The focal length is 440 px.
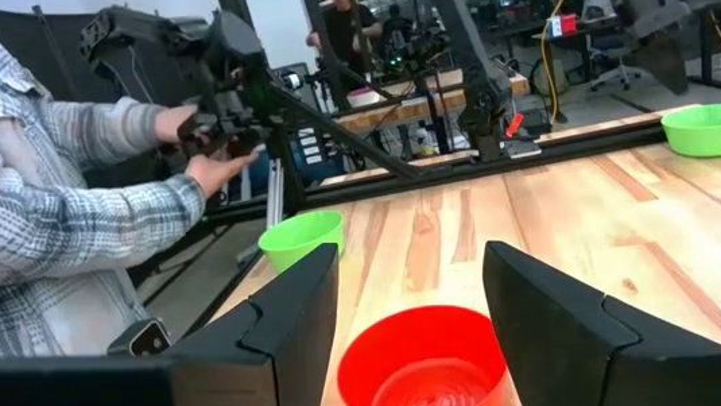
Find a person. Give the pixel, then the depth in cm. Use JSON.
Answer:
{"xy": [42, 208], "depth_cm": 41.9}

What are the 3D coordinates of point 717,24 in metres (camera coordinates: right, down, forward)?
(3.821, -1.903, 4.438)

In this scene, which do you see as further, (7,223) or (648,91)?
(648,91)

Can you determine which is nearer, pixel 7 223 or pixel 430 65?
pixel 7 223

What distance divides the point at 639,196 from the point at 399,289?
32.4 cm

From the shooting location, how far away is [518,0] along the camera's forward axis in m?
4.26

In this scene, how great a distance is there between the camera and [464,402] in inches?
12.34

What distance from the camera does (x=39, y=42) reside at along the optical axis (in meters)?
2.73

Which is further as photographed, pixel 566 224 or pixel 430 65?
pixel 430 65

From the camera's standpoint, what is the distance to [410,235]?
606mm

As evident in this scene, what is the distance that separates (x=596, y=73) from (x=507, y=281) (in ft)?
18.44

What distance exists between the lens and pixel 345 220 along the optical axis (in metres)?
0.73

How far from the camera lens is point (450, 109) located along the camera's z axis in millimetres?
1835

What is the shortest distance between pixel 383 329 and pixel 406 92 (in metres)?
1.81

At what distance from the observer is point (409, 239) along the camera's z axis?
23.55 inches

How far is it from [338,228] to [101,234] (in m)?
0.27

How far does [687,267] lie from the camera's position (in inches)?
14.91

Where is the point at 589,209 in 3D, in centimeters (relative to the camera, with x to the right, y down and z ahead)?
(28.6, 0.8, 53.4)
